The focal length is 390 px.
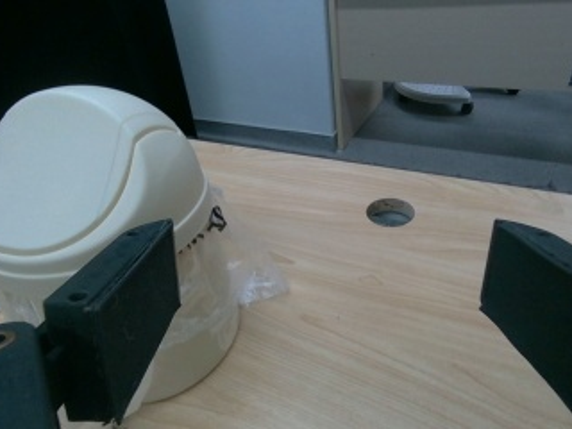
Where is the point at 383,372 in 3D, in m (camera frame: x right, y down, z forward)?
(0.068, 0.110, 0.267)

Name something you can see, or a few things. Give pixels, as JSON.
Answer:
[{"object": "clear plastic liner", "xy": [251, 269]}]

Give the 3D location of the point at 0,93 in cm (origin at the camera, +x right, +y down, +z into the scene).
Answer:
(-93.9, -39.8, 129.7)

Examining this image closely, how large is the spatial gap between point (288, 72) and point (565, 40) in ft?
3.125

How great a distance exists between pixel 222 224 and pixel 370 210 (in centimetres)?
20.9

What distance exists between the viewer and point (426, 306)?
305mm

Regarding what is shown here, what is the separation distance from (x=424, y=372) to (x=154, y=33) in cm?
165.1

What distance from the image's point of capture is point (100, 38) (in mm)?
1537

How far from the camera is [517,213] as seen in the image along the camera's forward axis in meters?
0.377

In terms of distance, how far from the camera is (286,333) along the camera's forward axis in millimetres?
305

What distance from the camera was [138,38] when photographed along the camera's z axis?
1545 millimetres

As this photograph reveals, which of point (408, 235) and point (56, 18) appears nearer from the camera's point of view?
point (408, 235)

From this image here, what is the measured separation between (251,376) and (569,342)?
24.2 centimetres

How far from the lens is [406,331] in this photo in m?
0.290

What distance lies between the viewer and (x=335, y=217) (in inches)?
16.18

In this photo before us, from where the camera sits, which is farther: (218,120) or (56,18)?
(218,120)

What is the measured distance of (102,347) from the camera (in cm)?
6.5

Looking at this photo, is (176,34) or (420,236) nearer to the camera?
(420,236)
